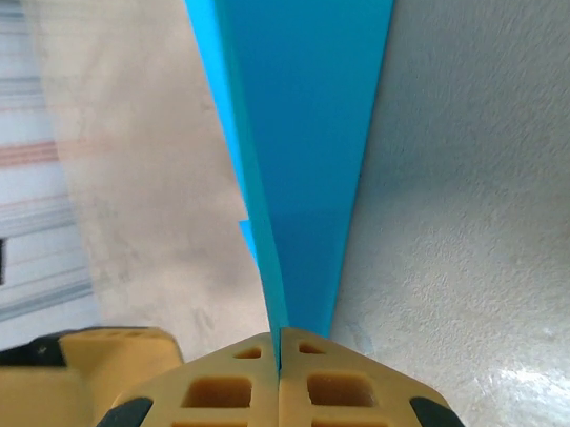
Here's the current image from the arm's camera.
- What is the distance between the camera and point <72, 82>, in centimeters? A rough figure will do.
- Looks like 44 centimeters.
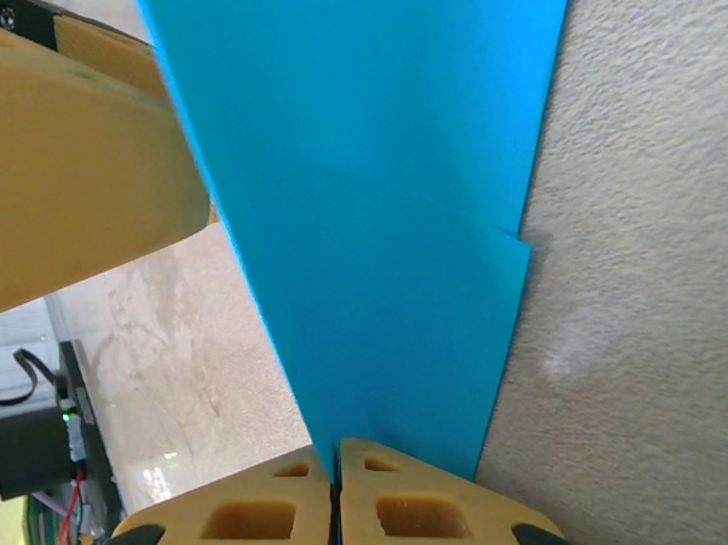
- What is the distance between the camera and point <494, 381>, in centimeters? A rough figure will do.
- Looks like 8 centimeters.
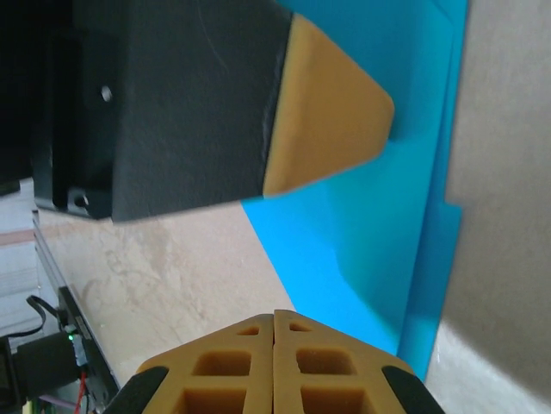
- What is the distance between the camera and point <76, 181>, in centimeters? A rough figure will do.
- Looks like 8 centimeters.
